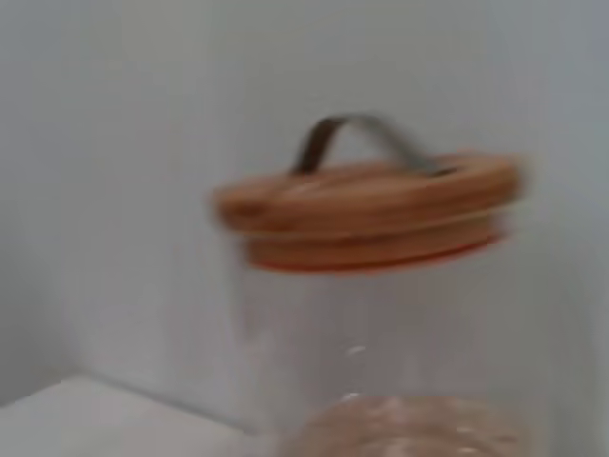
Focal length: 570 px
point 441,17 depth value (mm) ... 416
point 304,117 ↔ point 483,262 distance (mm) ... 189
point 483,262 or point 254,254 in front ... point 254,254
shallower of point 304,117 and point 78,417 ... point 304,117
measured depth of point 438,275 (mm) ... 448
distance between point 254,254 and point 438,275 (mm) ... 222
